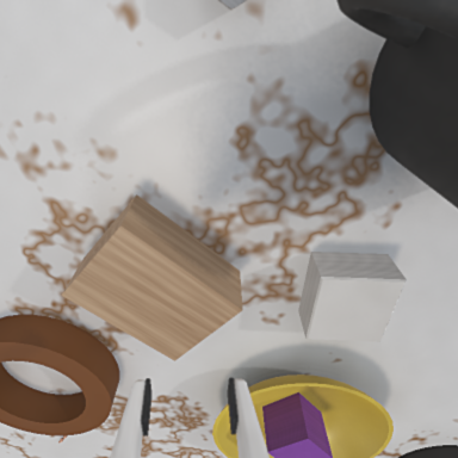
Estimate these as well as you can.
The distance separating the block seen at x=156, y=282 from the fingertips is 0.060 m.
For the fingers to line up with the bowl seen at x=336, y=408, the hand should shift 0.113 m to the right.
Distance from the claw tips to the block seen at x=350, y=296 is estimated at 0.103 m.
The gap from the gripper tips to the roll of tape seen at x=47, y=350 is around 0.138 m.
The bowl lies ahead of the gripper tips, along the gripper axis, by 0.069 m.
